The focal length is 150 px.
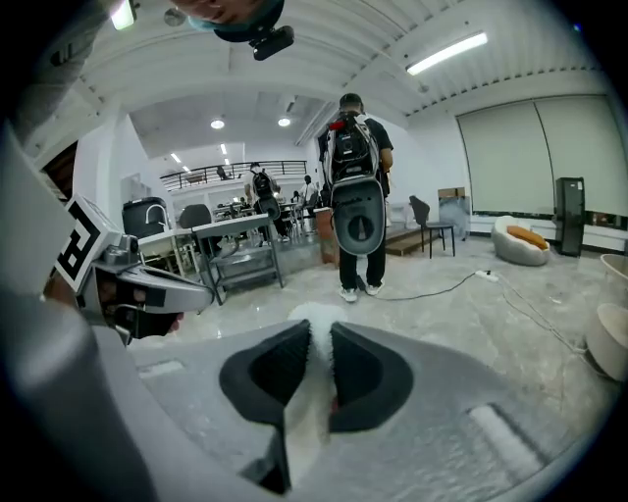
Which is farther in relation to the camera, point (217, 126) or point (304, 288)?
point (217, 126)

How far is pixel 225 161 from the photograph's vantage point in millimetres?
6283

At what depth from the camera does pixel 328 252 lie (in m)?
2.04

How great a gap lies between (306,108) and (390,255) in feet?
22.96

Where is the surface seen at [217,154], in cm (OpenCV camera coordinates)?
(-507.0, -462.4, 599.8)

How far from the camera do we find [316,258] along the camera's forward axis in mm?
2102

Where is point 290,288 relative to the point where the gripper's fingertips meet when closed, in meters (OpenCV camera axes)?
(-0.271, 0.400, 1.402)

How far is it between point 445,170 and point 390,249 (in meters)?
2.48

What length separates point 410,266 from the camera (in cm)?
156.9

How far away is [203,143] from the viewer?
5356 millimetres

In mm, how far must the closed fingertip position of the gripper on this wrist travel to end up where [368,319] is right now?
954

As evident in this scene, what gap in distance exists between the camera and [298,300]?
1259 millimetres

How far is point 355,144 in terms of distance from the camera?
0.80 meters

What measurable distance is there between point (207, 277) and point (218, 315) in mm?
585

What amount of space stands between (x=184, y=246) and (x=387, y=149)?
84.66 inches

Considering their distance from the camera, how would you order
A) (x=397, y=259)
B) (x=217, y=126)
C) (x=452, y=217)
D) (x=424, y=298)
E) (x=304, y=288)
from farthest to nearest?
(x=217, y=126) > (x=452, y=217) > (x=397, y=259) > (x=304, y=288) > (x=424, y=298)

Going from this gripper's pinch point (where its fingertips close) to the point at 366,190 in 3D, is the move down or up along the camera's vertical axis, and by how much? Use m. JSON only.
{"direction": "up", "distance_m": 0.393}

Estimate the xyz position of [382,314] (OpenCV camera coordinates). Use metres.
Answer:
(0.435, 0.463, 0.904)

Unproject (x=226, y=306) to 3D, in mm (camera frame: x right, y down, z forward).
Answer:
(-885, 591, 1251)

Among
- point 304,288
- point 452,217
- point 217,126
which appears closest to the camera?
point 304,288

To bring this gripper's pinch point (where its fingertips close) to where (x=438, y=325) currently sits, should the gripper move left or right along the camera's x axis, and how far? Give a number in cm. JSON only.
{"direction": "right", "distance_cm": 71.7}

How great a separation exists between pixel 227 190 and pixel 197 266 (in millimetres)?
6362

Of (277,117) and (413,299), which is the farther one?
(277,117)

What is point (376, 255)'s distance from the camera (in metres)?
1.07

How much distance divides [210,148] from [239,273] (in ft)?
26.06

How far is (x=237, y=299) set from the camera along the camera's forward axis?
1.37 metres

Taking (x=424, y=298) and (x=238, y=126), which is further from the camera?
(x=238, y=126)
